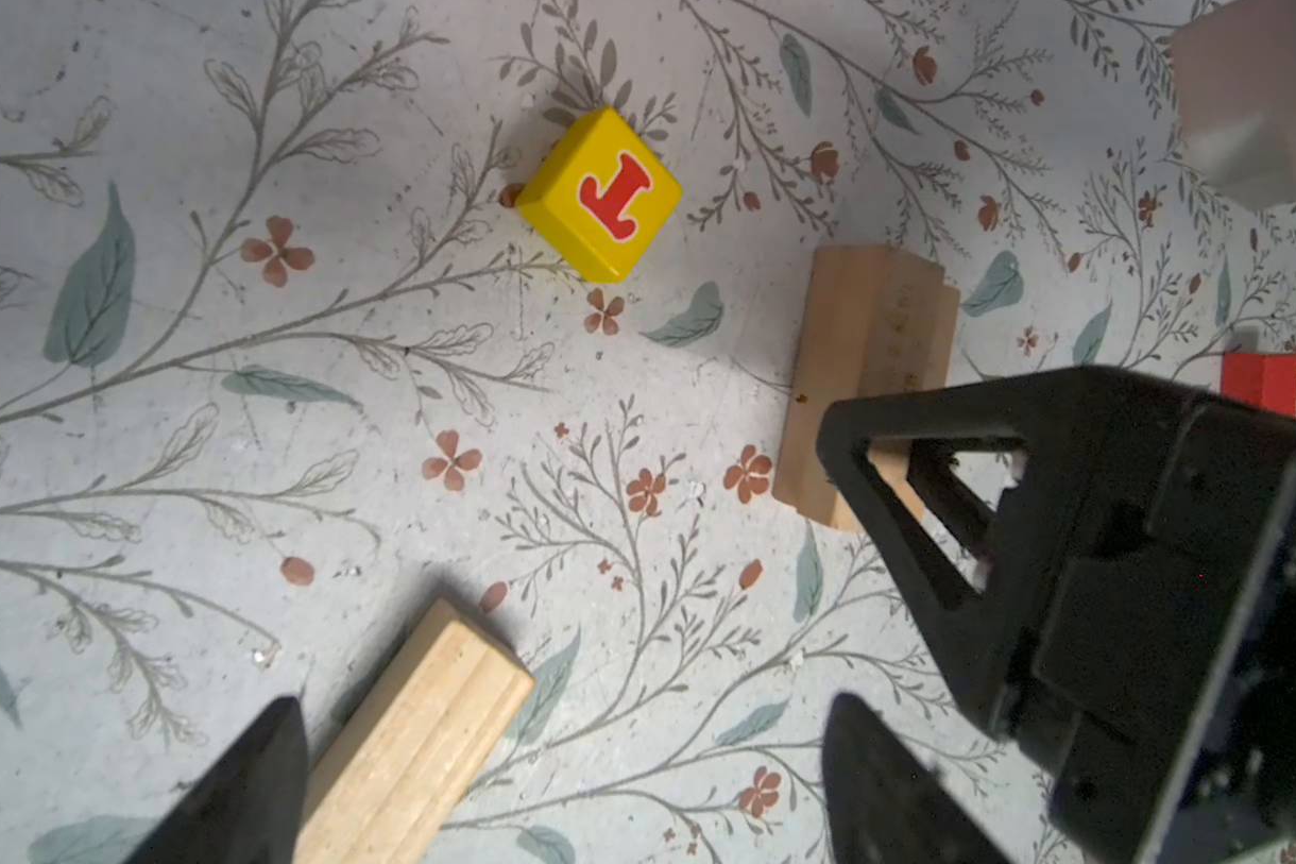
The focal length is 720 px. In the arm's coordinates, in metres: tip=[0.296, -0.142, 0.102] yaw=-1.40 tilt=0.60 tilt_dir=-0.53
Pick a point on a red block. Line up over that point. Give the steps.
Red block: pixel (1259, 378)
Spot straight below the gripper: (407, 541)
Gap right in the image ≈ 0.370 m
Gap up in the image ≈ 0.027 m
Image right, in the arm's axes = (cos(yaw), sin(yaw)) = (cos(-1.40), sin(-1.40)) = (0.170, -0.985)
Image up, in the arm's axes = (-sin(yaw), cos(yaw)) = (0.985, 0.170)
Move = gap right · image right + gap up · image up = 0.370 · (0.170, -0.985) + 0.027 · (0.985, 0.170) = (0.089, -0.360) m
Target = tip + move = (0.296, -0.142) + (0.089, -0.360) = (0.385, -0.502) m
Length of the move = √(0.089² + (-0.360)²) = 0.371 m
Already lined up (within 0.02 m)? 0.371 ≥ 0.02, so no
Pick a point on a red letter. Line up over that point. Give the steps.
Red letter: pixel (608, 206)
Spot straight below the gripper: (407, 541)
Gap right in the image ≈ 0.044 m
Gap up in the image ≈ 0.078 m
Image right, in the arm's axes = (cos(yaw), sin(yaw)) = (cos(-1.40), sin(-1.40)) = (0.170, -0.985)
Image up, in the arm's axes = (-sin(yaw), cos(yaw)) = (0.985, 0.170)
Move = gap right · image right + gap up · image up = 0.044 · (0.170, -0.985) + 0.078 · (0.985, 0.170) = (0.084, -0.030) m
Target = tip + move = (0.296, -0.142) + (0.084, -0.030) = (0.380, -0.172) m
Length of the move = √(0.084² + (-0.030)²) = 0.089 m
Already lined up (within 0.02 m)? 0.089 ≥ 0.02, so no
